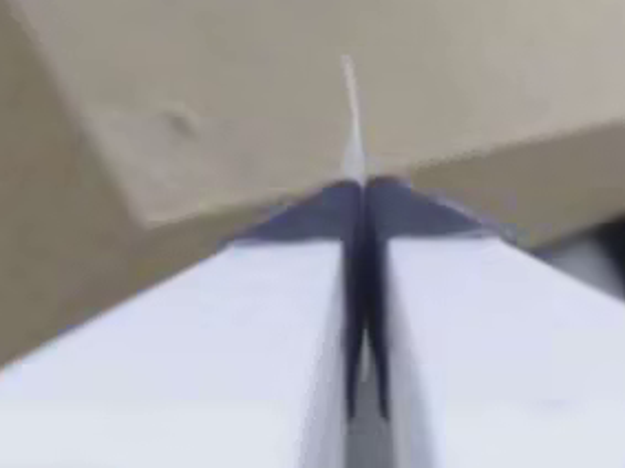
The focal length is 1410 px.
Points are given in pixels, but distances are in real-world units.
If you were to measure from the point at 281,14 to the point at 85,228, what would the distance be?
7.0 centimetres

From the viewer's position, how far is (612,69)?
36.5 centimetres

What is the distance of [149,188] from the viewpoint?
8.67 inches

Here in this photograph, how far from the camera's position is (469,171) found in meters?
0.308

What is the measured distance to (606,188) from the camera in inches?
18.55

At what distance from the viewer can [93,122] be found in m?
0.220

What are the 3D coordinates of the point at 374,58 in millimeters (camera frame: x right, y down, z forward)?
(13, -36, 287)

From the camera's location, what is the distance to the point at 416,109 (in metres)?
0.288

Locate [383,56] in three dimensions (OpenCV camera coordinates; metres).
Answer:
(0.015, -0.037, 0.290)

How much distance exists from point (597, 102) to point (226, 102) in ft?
0.440

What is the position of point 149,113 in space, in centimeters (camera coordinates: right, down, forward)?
(-2.6, -2.0, 23.0)

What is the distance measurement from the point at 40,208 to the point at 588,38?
18.5 centimetres

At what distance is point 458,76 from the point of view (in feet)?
1.005

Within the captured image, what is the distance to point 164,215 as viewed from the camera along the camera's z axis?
0.720ft

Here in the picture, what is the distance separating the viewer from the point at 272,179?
0.795ft
